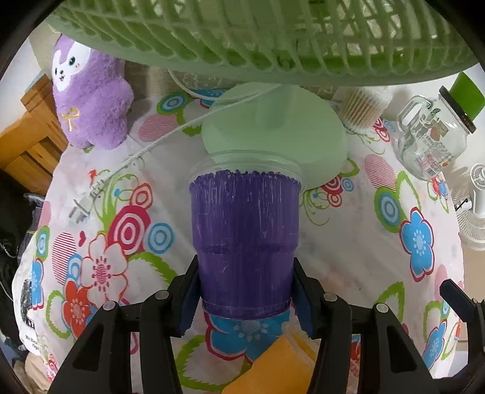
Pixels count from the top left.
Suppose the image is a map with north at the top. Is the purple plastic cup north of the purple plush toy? no
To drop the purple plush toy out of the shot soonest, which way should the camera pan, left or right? right
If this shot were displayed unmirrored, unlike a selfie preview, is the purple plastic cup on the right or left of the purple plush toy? right
